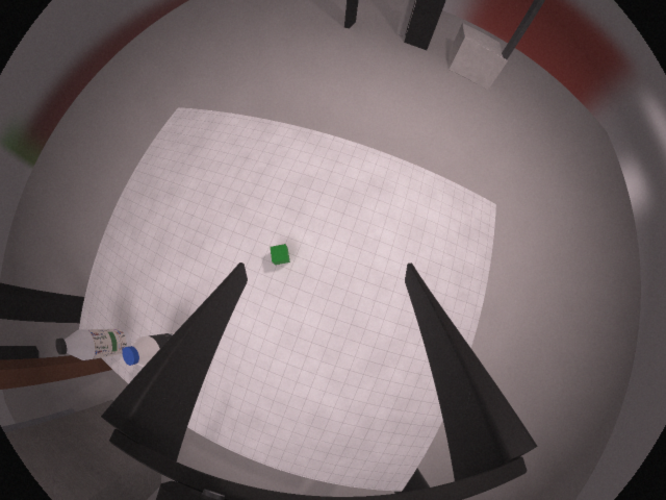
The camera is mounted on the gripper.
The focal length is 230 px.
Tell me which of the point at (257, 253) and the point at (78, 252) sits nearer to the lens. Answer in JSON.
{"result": "point at (257, 253)"}
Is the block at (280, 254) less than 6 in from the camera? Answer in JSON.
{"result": false}
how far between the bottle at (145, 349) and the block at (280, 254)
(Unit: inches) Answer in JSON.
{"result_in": 11.4}
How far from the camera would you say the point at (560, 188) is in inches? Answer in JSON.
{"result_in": 49.9}
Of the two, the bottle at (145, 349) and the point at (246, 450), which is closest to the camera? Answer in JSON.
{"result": "bottle at (145, 349)"}
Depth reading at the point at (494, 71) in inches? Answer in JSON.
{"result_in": 48.8}
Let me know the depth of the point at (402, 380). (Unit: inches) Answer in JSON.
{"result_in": 15.1}
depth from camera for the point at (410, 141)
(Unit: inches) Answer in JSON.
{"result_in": 48.2}
